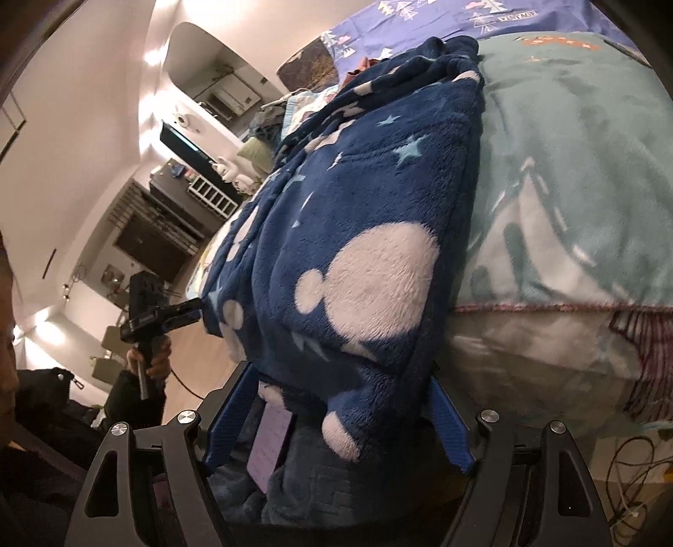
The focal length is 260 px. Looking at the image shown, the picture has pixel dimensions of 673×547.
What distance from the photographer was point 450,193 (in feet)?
0.33

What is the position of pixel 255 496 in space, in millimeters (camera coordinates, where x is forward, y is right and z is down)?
(192, -81, 198)

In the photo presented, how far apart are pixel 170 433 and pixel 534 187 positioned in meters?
0.17

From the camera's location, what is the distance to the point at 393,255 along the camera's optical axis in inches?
4.21

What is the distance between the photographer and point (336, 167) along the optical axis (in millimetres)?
187

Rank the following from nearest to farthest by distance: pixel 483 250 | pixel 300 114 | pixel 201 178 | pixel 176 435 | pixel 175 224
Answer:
pixel 176 435 → pixel 483 250 → pixel 300 114 → pixel 201 178 → pixel 175 224

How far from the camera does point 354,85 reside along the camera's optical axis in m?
0.31

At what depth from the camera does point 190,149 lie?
3.02 meters

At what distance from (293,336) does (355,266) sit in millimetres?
57

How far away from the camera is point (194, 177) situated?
362.3cm

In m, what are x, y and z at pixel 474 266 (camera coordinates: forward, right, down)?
(0.096, 0.056, -0.012)

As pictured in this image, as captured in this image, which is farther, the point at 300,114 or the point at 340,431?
the point at 300,114

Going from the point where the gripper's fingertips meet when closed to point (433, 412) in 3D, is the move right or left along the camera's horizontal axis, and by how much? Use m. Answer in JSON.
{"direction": "right", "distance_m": 0.037}

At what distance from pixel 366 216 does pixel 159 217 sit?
559.2 cm

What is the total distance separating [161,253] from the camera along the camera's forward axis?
4.40m

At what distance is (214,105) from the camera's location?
9.019 ft

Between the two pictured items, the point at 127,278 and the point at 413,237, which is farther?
the point at 127,278

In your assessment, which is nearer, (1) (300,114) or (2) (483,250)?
(2) (483,250)

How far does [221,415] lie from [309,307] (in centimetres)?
7.5

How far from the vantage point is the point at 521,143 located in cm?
8.8

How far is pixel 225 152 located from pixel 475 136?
3531 mm

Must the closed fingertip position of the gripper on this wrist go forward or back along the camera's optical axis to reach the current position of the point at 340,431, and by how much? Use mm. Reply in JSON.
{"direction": "back", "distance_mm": 28}

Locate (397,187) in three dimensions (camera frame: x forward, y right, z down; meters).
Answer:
(0.123, 0.031, -0.056)

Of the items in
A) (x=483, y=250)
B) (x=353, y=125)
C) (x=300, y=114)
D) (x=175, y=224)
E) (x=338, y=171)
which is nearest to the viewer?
(x=483, y=250)

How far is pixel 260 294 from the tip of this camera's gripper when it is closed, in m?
0.09

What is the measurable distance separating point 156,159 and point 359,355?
5327 mm

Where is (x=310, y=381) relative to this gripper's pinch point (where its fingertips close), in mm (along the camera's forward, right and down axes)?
(28, -18, 17)
